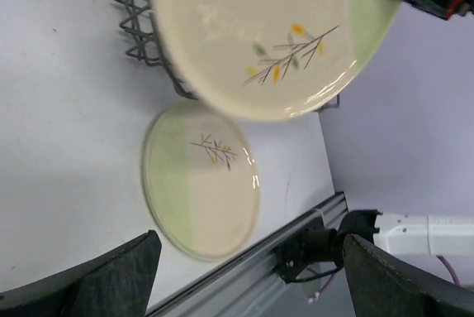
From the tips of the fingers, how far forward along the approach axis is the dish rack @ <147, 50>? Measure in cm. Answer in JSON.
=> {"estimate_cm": 28.8}
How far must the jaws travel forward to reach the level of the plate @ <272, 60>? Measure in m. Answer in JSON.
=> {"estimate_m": 0.148}
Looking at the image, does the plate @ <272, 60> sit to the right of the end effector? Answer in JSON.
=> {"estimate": true}
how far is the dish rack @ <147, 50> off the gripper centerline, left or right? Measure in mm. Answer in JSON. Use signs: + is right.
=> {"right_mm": -132}
